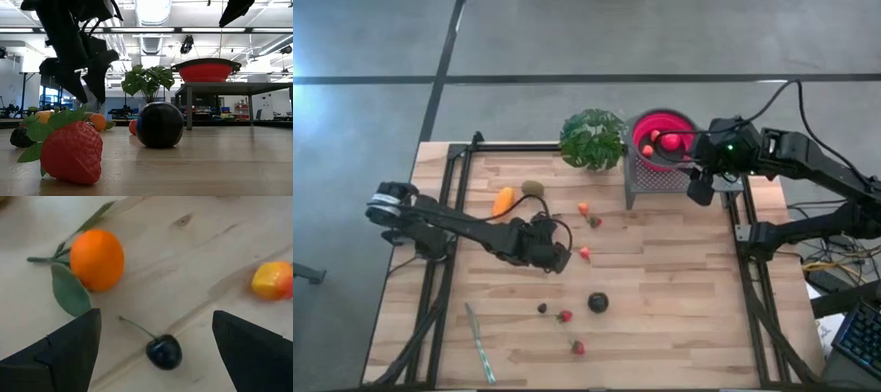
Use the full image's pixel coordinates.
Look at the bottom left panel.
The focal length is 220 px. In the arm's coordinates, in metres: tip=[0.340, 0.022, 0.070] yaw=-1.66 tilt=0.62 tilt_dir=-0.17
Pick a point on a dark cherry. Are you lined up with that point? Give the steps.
Dark cherry: pixel (163, 351)
Going straight down, the gripper lands at: (146, 326)
Offset right in the picture: about 0.010 m
Offset up in the picture: about -0.018 m
Picture right, in the arm's axes = (cos(yaw), sin(yaw)) = (cos(-1.66), sin(-1.66)) = (-0.089, -0.996)
Picture up, in the arm's axes = (-sin(yaw), cos(yaw)) = (0.996, -0.089)
Move = offset right * picture right + offset up * picture up = 0.010 * (-0.089, -0.996) + (-0.018) * (0.996, -0.089) = (-0.019, -0.008) m
Goal = tip + move = (0.340, 0.022) + (-0.019, -0.008) = (0.321, 0.014) m
Distance to move = sqrt((-0.019)^2 + (-0.008)^2) = 0.021 m
Lined up (within 0.02 m)? 0.021 >= 0.02, so no
